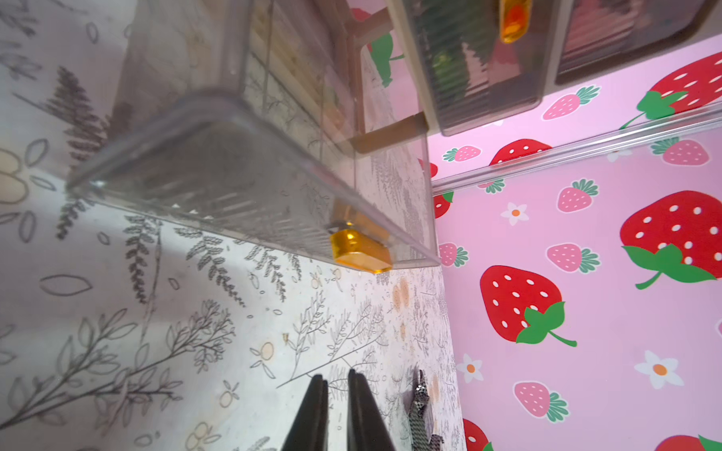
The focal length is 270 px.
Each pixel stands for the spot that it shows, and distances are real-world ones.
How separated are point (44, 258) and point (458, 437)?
646 mm

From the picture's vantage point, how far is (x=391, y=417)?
25.3 cm

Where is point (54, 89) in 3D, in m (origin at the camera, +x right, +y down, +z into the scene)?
(-0.092, -0.038, 0.074)

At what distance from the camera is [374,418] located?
7.2cm

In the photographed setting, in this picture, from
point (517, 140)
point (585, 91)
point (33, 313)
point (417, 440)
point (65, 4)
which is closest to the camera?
point (33, 313)

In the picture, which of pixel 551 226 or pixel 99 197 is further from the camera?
pixel 551 226

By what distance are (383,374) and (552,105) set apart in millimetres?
649

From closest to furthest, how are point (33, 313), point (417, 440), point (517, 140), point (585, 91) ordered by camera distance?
point (33, 313) → point (417, 440) → point (585, 91) → point (517, 140)

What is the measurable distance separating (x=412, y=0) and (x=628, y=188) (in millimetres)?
810

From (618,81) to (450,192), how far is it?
1.316 feet

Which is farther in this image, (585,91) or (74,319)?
(585,91)

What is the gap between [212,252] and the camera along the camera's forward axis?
11.2 centimetres

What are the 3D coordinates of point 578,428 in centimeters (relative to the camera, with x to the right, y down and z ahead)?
(44.7, 39.2, 58.2)

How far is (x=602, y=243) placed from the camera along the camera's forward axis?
0.662m

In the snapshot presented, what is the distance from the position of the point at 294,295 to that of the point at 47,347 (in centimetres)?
10.3

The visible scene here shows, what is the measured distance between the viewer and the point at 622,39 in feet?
0.490

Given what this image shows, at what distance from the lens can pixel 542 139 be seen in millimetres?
716

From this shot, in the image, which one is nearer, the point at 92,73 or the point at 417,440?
the point at 92,73

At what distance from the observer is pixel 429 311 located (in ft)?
1.585

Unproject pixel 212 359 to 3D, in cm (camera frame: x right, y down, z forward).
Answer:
(-5.9, 5.0, 10.1)

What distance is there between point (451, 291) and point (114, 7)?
2.606 feet

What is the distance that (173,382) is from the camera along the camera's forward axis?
86mm

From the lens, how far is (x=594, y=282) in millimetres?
646
